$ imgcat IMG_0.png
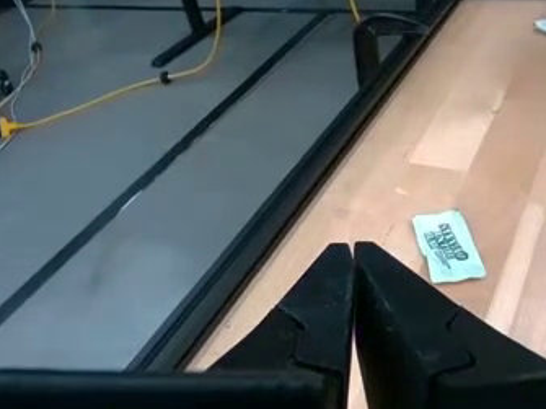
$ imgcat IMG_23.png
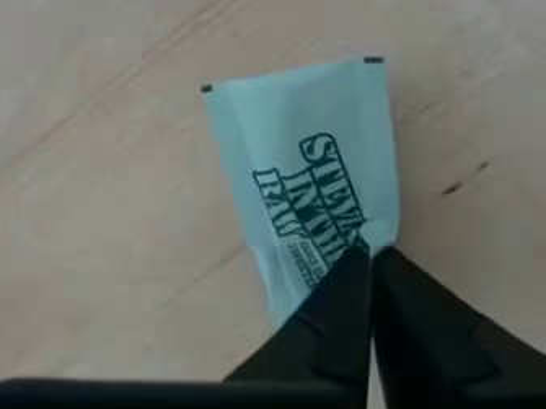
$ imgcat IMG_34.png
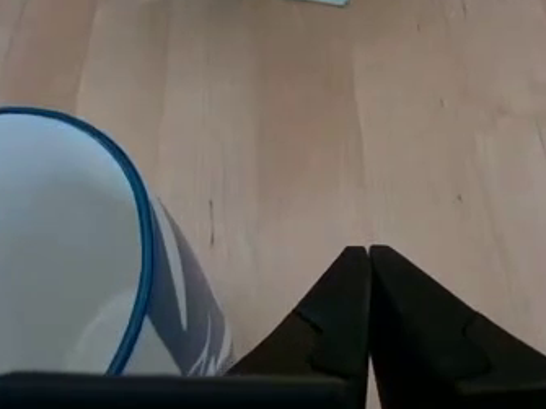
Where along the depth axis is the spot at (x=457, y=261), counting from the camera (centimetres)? 19.5 cm
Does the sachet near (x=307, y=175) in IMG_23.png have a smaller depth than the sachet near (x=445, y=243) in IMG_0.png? yes
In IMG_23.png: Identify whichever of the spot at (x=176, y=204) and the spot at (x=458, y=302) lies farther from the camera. the spot at (x=176, y=204)
